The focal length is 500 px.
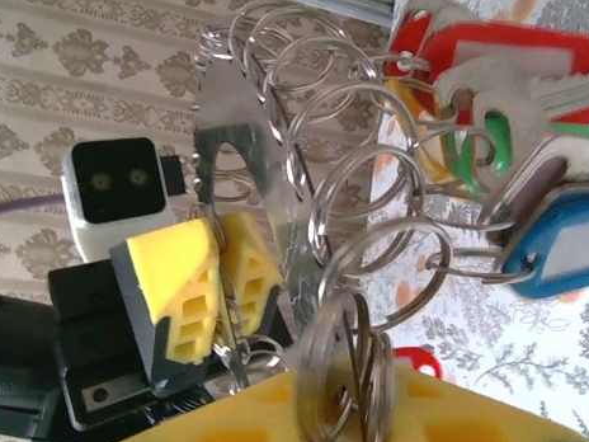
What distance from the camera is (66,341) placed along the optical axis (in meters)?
0.22

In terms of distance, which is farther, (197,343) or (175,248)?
(197,343)

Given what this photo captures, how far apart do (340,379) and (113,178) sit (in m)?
0.21

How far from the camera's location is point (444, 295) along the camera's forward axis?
49.0cm

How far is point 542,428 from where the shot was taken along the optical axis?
0.211 ft

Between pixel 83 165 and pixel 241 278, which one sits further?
pixel 83 165

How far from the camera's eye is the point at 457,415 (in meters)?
0.07

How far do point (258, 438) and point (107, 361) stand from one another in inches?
6.70

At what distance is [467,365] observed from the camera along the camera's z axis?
1.433 feet

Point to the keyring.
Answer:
(312,151)

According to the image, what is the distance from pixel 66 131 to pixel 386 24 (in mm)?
522

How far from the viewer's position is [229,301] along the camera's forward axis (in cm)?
19.4

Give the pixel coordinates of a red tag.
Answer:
[513, 51]

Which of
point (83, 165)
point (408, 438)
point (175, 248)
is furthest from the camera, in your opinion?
point (83, 165)

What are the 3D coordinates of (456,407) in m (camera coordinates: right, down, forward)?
(0.024, 0.027, 0.072)

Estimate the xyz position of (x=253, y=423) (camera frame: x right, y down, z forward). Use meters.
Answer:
(-0.006, 0.029, 0.072)

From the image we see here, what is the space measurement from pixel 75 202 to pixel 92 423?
0.10 meters

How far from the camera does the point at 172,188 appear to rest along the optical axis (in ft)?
0.89

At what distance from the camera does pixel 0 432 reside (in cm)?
28.4
